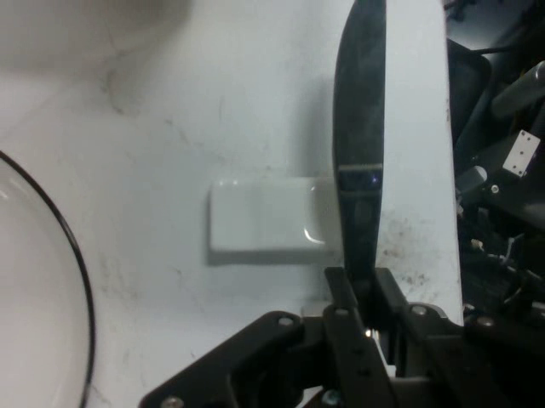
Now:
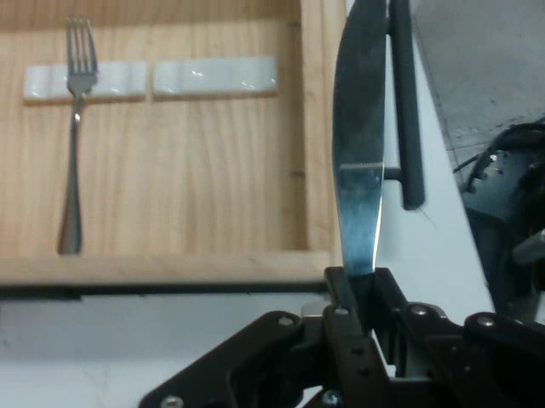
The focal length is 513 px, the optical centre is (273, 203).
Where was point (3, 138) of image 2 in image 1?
out of view
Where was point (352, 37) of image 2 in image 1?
moved
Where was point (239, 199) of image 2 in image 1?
out of view
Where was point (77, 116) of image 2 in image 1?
out of view
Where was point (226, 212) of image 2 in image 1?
out of view
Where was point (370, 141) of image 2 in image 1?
moved
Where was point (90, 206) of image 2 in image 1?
out of view
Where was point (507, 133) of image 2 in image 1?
out of view
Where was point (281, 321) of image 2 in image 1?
on the gripper
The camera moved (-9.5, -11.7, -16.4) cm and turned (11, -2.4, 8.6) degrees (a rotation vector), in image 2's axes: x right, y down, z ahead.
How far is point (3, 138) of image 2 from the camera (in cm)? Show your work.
Same point in image 1: out of view, so can't triangulate
Estimated depth ≈ 47.1 cm
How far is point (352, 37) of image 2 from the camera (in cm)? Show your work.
Same point in image 1: it moved, so can't triangulate
Estimated depth ≈ 16.9 cm
